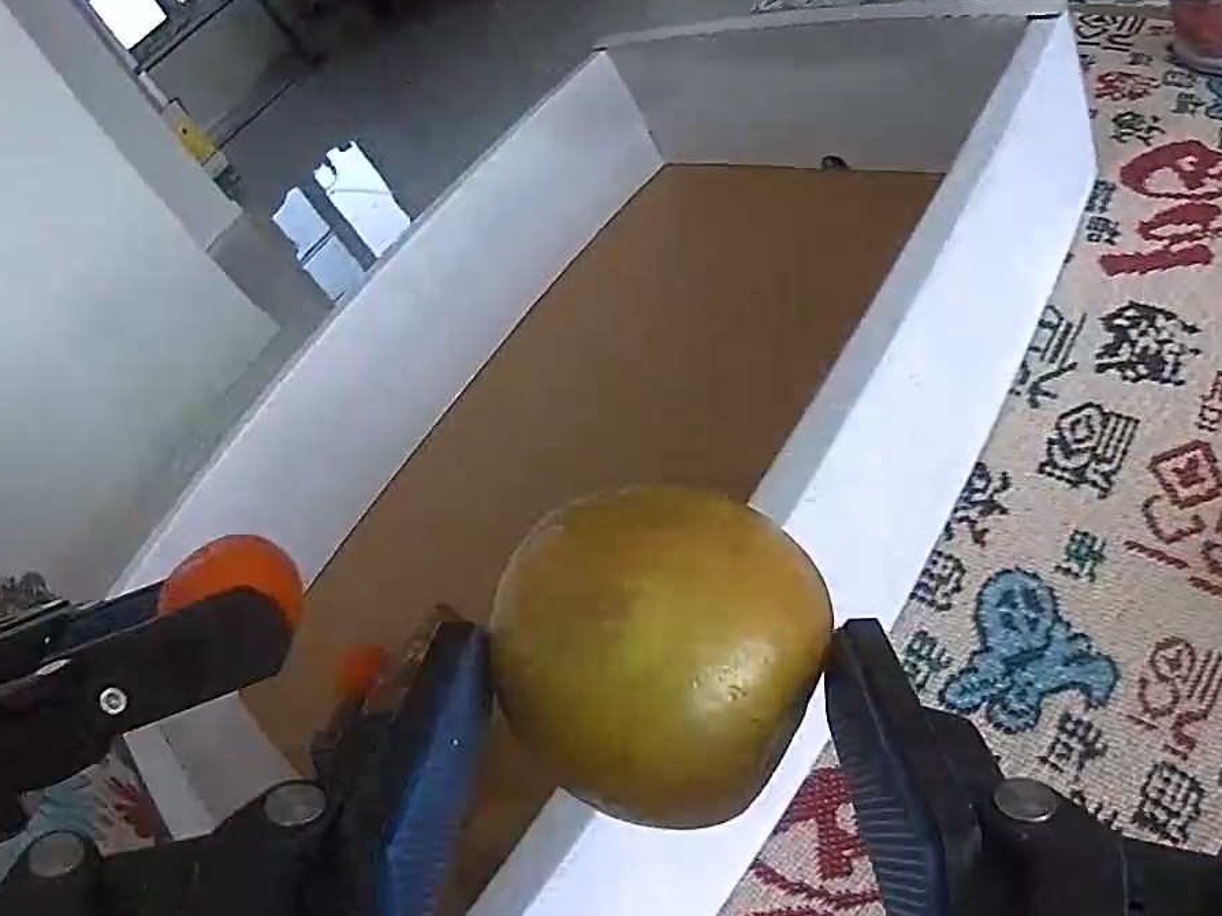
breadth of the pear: 1.9 in
